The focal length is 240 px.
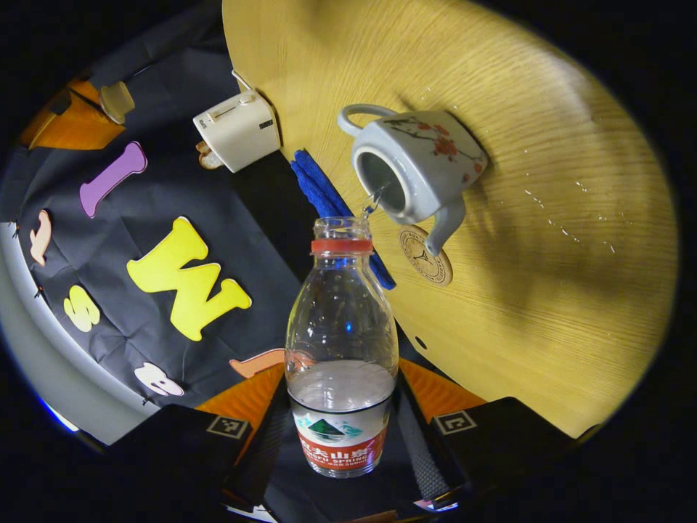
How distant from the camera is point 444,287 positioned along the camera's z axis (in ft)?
1.014

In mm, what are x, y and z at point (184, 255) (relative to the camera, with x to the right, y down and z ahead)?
(-448, -22, 518)

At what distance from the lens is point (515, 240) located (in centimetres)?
14.9

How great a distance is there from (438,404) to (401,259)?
1.031 feet

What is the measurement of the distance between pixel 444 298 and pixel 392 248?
12.8 cm

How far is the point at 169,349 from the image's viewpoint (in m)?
0.549

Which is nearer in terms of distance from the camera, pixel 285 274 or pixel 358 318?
pixel 358 318

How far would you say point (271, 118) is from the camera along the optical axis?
357 mm

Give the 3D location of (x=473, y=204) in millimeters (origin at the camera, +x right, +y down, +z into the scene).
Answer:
(104, -54, 169)

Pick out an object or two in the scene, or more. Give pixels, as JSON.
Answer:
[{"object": "light wood table", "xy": [571, 218]}, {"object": "round wooden coaster", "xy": [425, 255]}, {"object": "red neck ring", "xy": [341, 247]}]

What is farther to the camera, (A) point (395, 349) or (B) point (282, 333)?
(B) point (282, 333)

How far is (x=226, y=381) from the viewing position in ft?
2.057

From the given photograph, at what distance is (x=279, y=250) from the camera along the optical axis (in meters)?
0.587

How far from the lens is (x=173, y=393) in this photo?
1.885 ft

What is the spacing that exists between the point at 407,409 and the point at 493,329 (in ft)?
0.767

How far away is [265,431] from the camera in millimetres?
63

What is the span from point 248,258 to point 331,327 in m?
0.539

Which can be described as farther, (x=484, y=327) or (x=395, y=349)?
(x=484, y=327)
